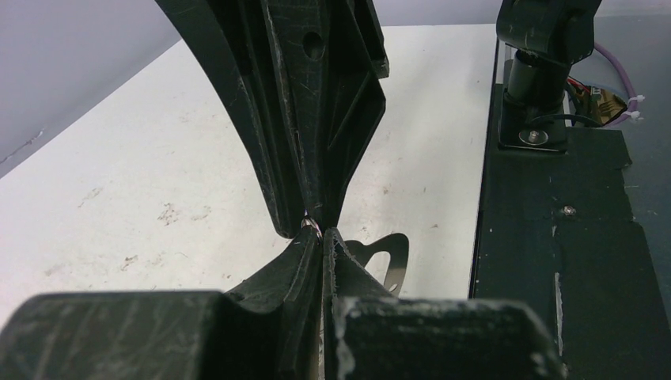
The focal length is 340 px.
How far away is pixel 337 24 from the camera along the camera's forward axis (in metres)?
0.14

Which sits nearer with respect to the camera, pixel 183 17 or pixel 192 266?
pixel 183 17

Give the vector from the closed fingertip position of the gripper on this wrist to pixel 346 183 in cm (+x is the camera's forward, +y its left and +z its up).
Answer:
(1.6, -1.1, 2.2)

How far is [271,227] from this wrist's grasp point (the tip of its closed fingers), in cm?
23.7

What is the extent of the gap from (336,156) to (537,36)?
312 millimetres

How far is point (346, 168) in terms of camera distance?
0.17m

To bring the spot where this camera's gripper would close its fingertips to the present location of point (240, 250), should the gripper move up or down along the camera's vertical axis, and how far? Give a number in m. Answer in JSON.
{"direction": "down", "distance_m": 0.043}

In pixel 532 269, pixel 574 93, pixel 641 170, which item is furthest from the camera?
pixel 574 93

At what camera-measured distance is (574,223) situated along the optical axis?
1.044 feet

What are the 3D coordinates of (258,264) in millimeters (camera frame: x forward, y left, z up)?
(348, 76, -72)

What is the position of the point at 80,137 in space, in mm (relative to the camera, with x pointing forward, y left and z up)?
(582, 436, 98)

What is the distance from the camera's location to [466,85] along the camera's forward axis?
495mm

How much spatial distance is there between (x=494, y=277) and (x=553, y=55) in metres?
0.24

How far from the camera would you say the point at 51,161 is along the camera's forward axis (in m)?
0.55

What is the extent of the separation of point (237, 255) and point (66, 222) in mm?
260

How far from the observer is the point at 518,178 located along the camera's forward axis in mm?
366

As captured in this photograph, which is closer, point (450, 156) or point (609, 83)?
point (450, 156)

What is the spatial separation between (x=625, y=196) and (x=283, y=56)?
14.38 inches

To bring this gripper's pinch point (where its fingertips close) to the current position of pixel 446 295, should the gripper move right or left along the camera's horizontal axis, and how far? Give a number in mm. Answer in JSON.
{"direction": "right", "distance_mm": 102}

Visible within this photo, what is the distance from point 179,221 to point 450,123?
0.36 metres

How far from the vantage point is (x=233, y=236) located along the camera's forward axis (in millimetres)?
378

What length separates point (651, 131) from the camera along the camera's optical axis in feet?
1.24

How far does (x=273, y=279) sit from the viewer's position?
0.09m

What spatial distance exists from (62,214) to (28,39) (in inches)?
13.94

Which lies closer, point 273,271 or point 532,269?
point 273,271

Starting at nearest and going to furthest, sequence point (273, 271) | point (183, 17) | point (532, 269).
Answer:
point (273, 271) → point (183, 17) → point (532, 269)

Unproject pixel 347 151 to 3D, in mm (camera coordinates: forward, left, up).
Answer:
(169, -7, 21)
